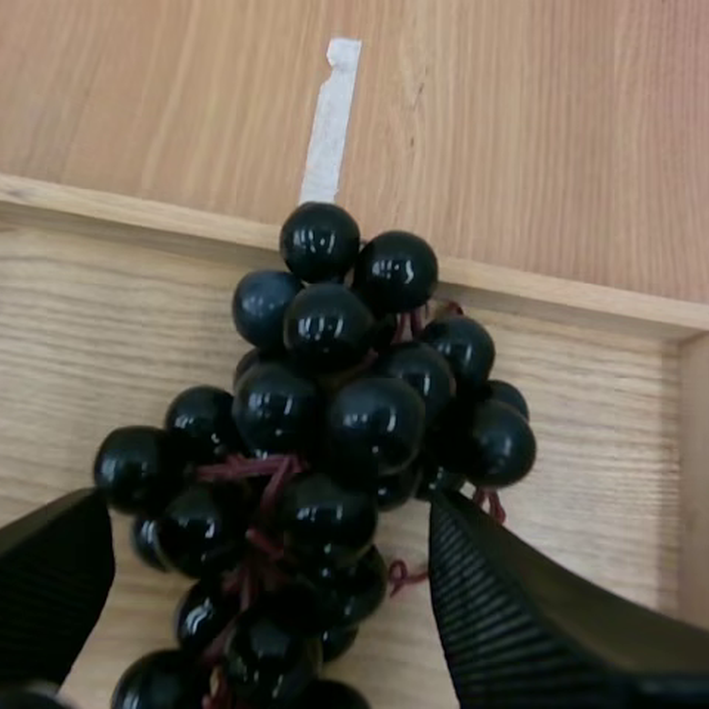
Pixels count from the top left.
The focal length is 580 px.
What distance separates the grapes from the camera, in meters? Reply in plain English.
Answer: Somewhere near 0.12 metres.
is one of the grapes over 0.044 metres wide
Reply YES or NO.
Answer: NO
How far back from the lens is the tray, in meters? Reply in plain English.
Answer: That's 0.17 metres.
